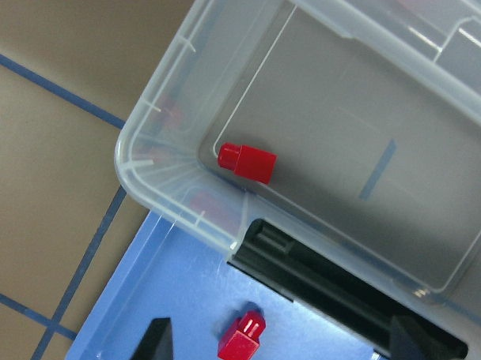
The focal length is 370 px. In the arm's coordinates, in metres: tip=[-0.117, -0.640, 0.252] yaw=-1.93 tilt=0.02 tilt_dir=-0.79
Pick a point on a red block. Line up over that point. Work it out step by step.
Red block: at (240, 343)
Going straight down, the gripper lands at: (273, 267)
Error right in the image ≈ -0.029 m
Error up in the image ≈ -0.126 m
Image right, in the arm's axes = (cos(yaw), sin(yaw)) = (cos(-1.93), sin(-1.93)) = (-0.352, -0.936)
Image up, in the arm's axes = (-sin(yaw), cos(yaw)) = (0.936, -0.352)
Move = error right × image right + error up × image up = -0.029 × (-0.352, -0.936) + (-0.126) × (0.936, -0.352) = (-0.108, 0.071) m
Goal = tip + move = (-0.117, -0.640) + (-0.108, 0.071) = (-0.225, -0.569) m
Distance to move = √((-0.108)² + 0.071²) = 0.129 m
Already lined up (within 0.02 m)? 0.129 ≥ 0.02, so no
